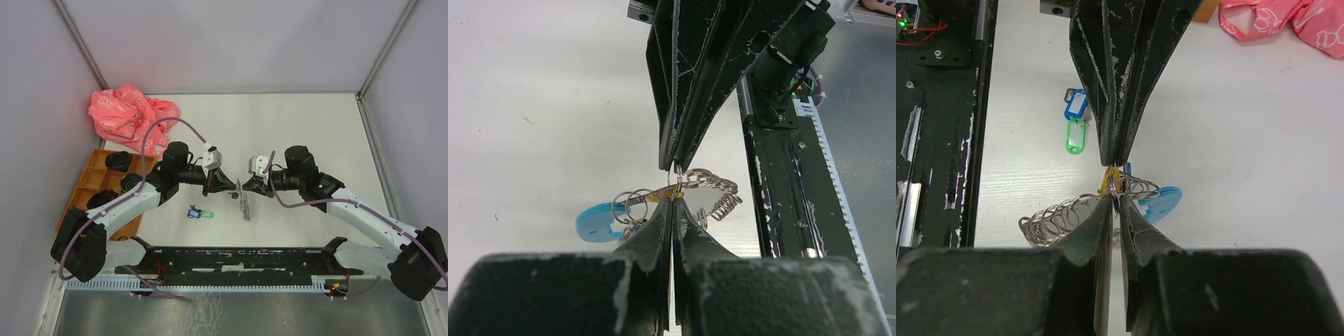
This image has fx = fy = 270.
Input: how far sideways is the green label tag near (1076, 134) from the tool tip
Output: 53 millimeters to the left
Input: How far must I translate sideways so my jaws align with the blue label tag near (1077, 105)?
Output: 54 millimeters to the left
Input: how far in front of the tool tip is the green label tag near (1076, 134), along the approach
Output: ~173 millimeters
